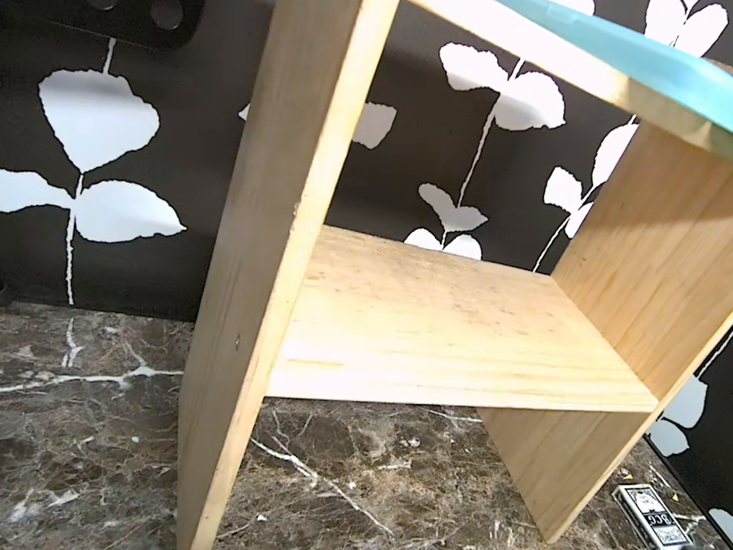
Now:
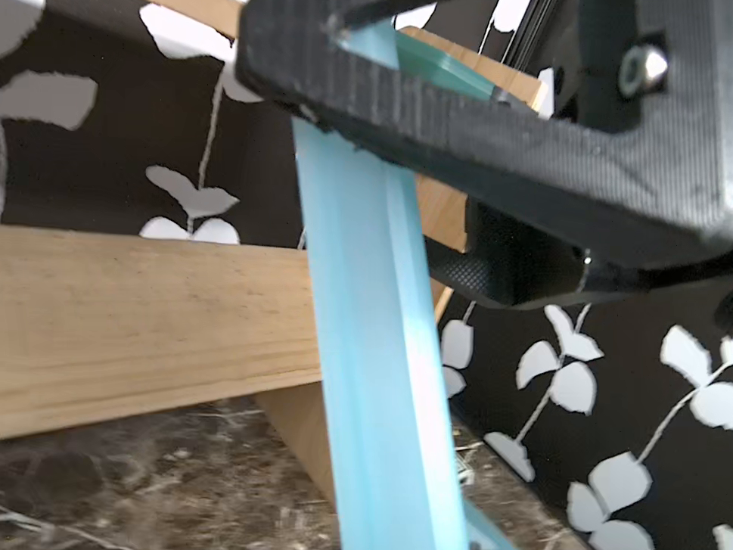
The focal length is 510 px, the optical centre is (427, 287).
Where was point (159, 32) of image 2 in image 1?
[450, 67]
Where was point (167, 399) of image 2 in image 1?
[440, 395]
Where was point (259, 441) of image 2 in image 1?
[478, 450]
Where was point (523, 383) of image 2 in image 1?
out of view
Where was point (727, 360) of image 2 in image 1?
out of view
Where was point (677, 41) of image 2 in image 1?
moved
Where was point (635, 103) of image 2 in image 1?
moved
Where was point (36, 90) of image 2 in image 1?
hidden
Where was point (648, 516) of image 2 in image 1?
out of view
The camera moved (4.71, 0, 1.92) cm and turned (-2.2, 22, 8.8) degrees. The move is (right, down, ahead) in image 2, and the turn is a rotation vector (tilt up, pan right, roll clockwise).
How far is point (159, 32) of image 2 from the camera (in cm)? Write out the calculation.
Match in image 1: (450, 67)
Lens distortion: small, but non-square pixels can throw off triangulation
Depth ≈ 52.7 cm
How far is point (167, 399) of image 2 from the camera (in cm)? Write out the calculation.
Match in image 1: (440, 395)
Lens distortion: small
With the camera's turn undone = (440, 395) rotated by (2.2, -22, -8.8) degrees = (254, 393)
Parallax in x = 254 - 167 = 87 px
Pixels from centre = 254 - 427 = -173 px
Depth = (focal length * move right - pixels from centre * move ahead) / parallax = (510 * 4.71 - (-173) * 1.92) / 87 = (2402.1 - (-332.16)) / 87 = 2734.26 / 87 = 31.4 cm
